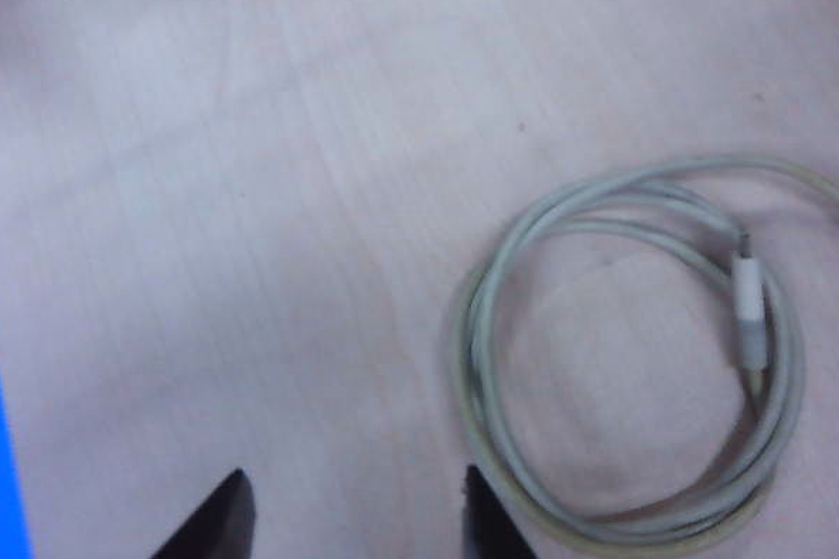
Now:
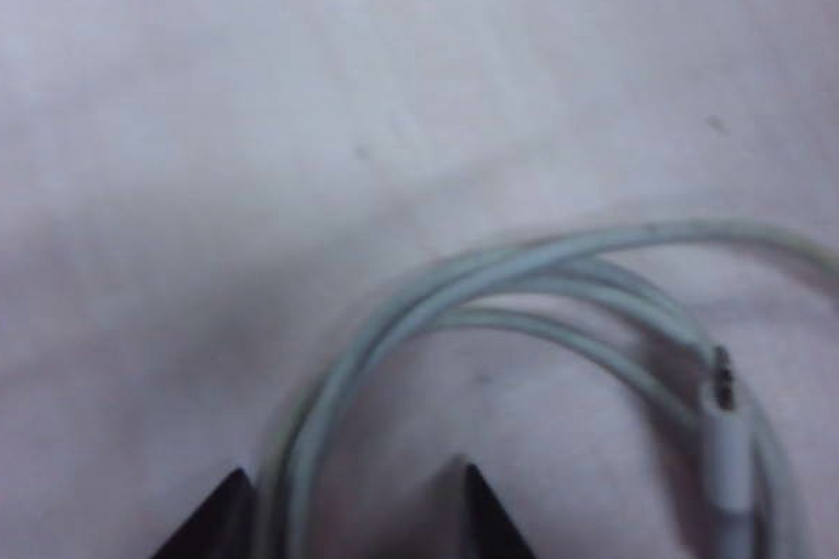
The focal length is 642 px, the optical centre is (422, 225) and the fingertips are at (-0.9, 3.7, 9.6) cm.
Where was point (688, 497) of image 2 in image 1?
[732, 335]
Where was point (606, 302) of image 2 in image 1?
[672, 210]
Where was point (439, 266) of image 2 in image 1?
[568, 186]
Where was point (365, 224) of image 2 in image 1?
[526, 171]
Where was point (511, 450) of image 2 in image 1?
[618, 306]
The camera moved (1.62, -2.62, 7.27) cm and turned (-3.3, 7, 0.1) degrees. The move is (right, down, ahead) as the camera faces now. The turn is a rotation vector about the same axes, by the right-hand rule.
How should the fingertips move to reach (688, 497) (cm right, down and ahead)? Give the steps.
In image 1: (732, 335)
Lens distortion: small
Without the rotation = (732, 335) rotated by (3.3, -7, -0.1) degrees = (638, 292)
Parallax in y = 292 - 497 = -205 px
Pixels from centre = 292 - 225 = 67 px
Depth = (focal length * move down - pixels from centre * move ahead) / parallax = (642 * (-2.62) - 67 * 7.27) / (-205) = (-1682.04 - 487.09) / (-205) = -2169.13 / (-205) = 10.6 cm
Right of the camera = (x - centre x) * depth / focal length = (688 - 422) * 10.6 / 642 = 4.4 cm
Down from the camera = (y - centre y) * depth / focal length = (497 - 225) * 10.6 / 642 = 4.5 cm
From the fingertips = (right, down, depth) - fingertips = (4.4, 4.5, 10.6) - (-0.9, 3.7, 9.6) = (5.3, 0.8, 1.0) cm
Is that point where the fingertips would close? no
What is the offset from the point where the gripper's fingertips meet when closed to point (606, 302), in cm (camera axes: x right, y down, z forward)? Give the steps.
In image 1: (672, 210)
Lens distortion: small
Without the rotation = (672, 210) rotated by (3.3, -7, -0.1) degrees = (586, 174)
Parallax in y = 174 - 302 = -128 px
Pixels from centre = 174 - 225 = -51 px
Depth = (focal length * move down - pixels from centre * move ahead) / parallax = (642 * (-2.62) - (-51) * 7.27) / (-128) = (-1682.04 - (-370.77)) / (-128) = -1311.27 / (-128) = 10.2 cm
Right of the camera = (x - centre x) * depth / focal length = (606 - 422) * 10.2 / 642 = 2.9 cm
Down from the camera = (y - centre y) * depth / focal length = (302 - 225) * 10.2 / 642 = 1.2 cm
From the fingertips = (right, down, depth) - fingertips = (2.9, 1.2, 10.2) - (-0.9, 3.7, 9.6) = (3.8, -2.5, 0.6) cm
Is that point where the fingertips would close? no
